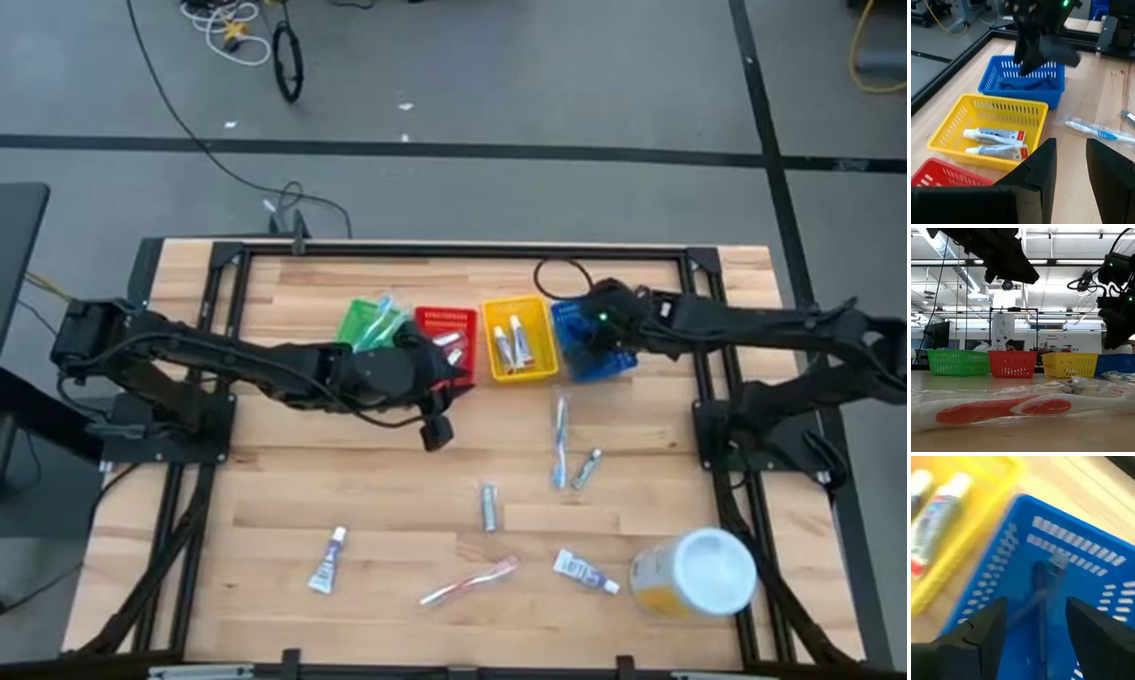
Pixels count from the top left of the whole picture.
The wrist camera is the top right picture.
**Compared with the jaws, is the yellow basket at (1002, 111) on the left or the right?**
left

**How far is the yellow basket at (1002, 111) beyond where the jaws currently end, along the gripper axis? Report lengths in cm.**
23.7 cm

